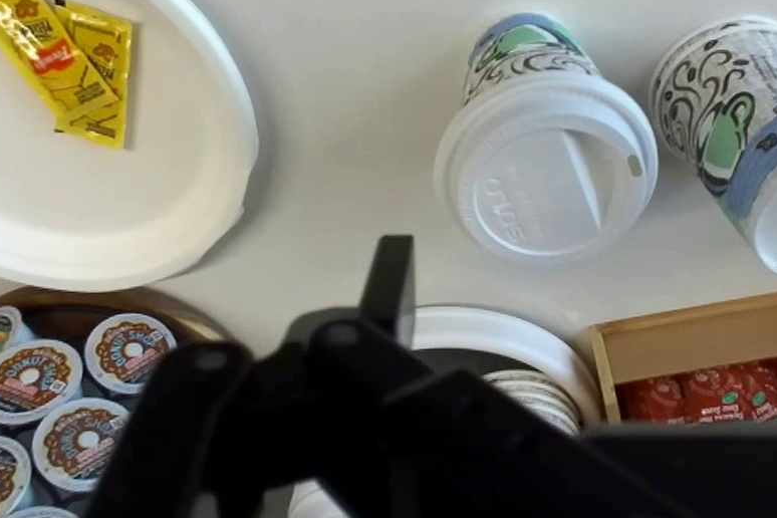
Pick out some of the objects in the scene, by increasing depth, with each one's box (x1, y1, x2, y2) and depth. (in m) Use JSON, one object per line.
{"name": "paper cup with lid", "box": [434, 13, 658, 264], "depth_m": 0.284}
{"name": "paper cup with lid", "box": [31, 399, 128, 494], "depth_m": 0.373}
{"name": "paper cup with lid", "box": [84, 313, 177, 396], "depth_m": 0.424}
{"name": "red tea packet", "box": [616, 375, 685, 424], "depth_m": 0.465}

